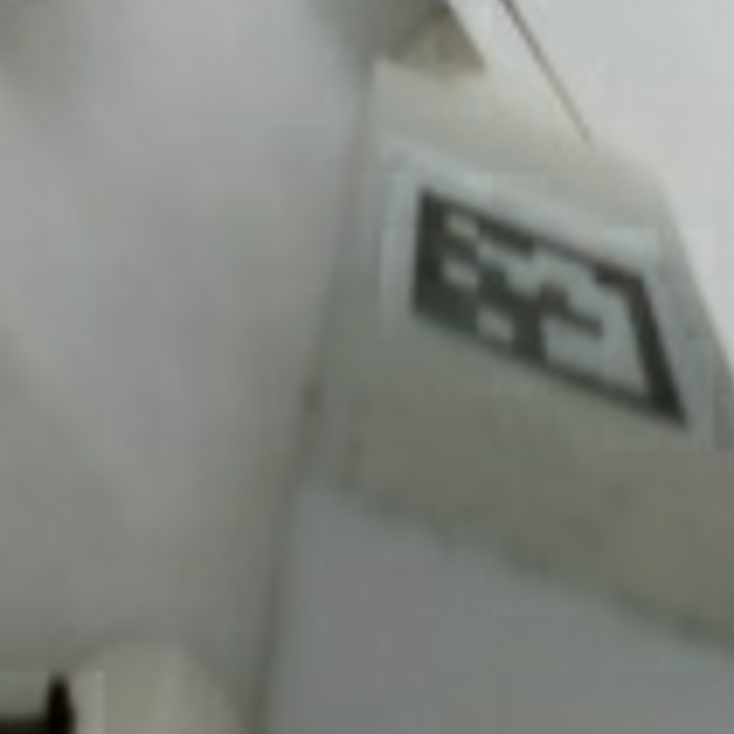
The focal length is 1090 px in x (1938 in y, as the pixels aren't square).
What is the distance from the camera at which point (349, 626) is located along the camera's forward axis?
5.7 cm

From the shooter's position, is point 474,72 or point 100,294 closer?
point 474,72

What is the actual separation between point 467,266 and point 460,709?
3.0 centimetres

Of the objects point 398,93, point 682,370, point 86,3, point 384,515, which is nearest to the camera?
point 384,515

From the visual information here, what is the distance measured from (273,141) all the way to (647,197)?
0.055 m

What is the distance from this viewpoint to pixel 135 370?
0.499 ft

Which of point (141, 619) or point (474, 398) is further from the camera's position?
point (141, 619)

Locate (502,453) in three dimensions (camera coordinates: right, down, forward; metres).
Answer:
(0.008, 0.003, 0.064)

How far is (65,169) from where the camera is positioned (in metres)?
0.147

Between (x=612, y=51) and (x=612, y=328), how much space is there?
3.5cm

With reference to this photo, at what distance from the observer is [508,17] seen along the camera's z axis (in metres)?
0.114

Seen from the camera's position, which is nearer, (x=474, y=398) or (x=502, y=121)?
(x=474, y=398)

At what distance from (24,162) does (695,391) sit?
0.323ft

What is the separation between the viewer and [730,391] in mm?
81

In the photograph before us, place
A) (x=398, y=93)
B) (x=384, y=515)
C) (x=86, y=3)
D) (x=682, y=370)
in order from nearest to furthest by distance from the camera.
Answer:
(x=384, y=515) < (x=682, y=370) < (x=398, y=93) < (x=86, y=3)

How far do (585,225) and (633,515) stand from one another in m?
0.038

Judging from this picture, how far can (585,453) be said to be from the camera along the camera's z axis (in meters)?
0.067

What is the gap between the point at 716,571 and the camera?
0.202 feet

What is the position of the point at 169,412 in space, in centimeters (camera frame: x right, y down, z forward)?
(-2.7, 0.3, 15.3)

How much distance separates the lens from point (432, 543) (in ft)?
0.184

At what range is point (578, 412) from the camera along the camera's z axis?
71 millimetres

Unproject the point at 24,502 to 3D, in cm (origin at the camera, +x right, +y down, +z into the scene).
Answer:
(-4.7, 1.0, 15.6)
